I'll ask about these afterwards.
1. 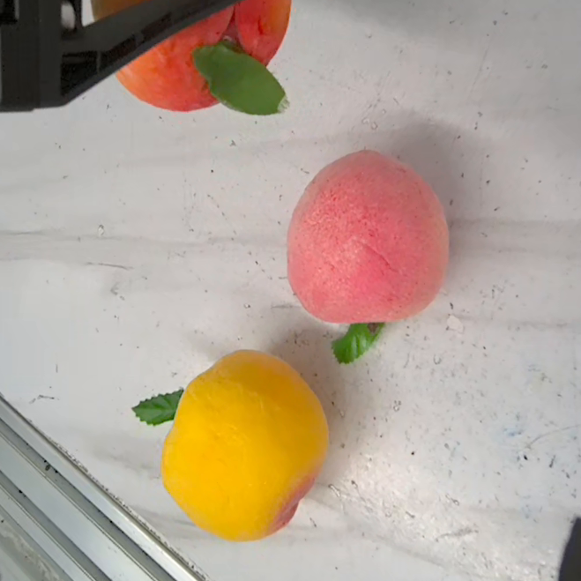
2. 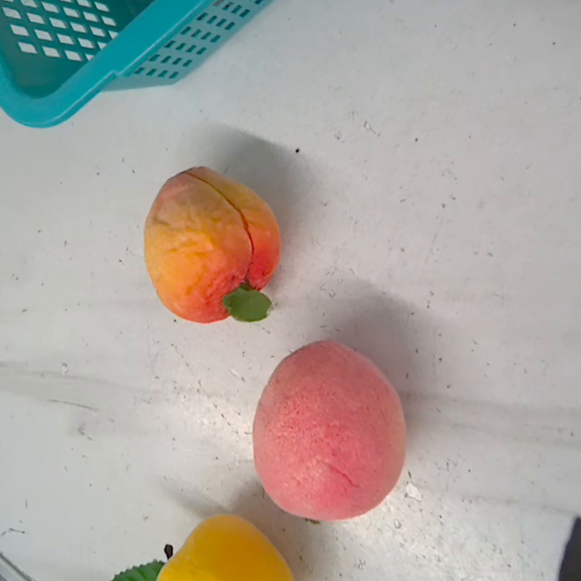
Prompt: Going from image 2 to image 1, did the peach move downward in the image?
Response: no

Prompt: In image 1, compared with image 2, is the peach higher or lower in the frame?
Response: higher

